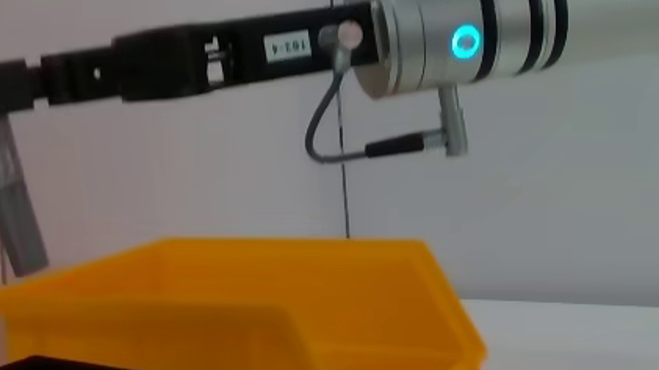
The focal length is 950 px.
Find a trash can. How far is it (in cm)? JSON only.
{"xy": [285, 317], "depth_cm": 41.2}
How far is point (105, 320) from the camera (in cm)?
44.7
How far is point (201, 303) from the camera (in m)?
0.427
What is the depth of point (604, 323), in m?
0.746
